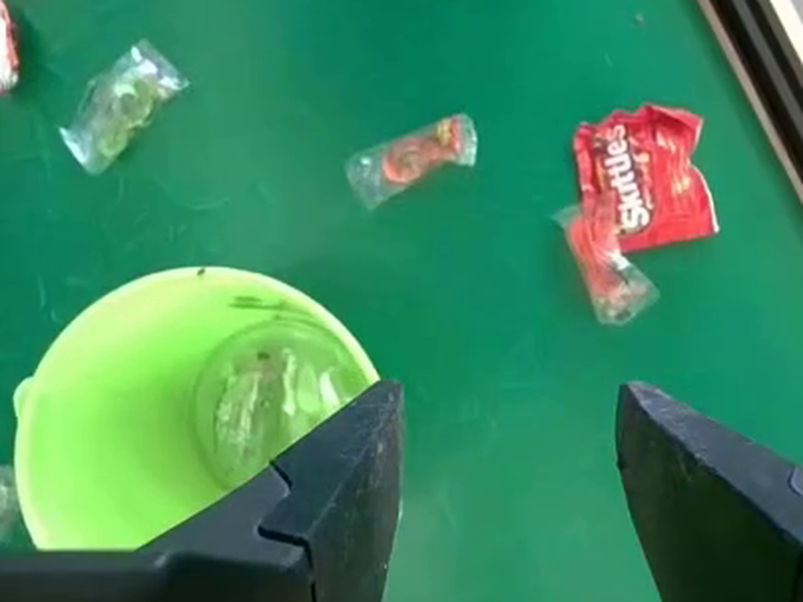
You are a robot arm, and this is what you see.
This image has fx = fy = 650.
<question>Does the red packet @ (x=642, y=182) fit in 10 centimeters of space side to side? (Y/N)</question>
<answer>Y</answer>
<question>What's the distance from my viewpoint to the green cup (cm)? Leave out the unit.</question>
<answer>29.7</answer>
